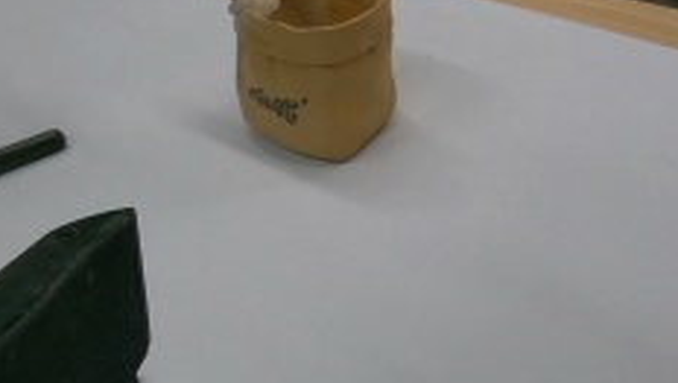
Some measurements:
**Which is nearer in depth, the surface at (x=282, y=334) or the surface at (x=261, y=92)?**
the surface at (x=282, y=334)

**Which is nearer in depth, the surface at (x=603, y=358) or the surface at (x=349, y=252)?**
the surface at (x=603, y=358)

**Which is nearer in depth, the surface at (x=282, y=285) or the surface at (x=580, y=74)?**
the surface at (x=282, y=285)

**Any idea how far the surface at (x=261, y=92) is from the surface at (x=282, y=285)?**
about 10.2 centimeters

**Depth estimate for the surface at (x=16, y=185), please.**
about 33.7 centimeters

**Judging from the image, how far is the surface at (x=349, y=252) from the surface at (x=282, y=334)?**
about 5.0 centimeters

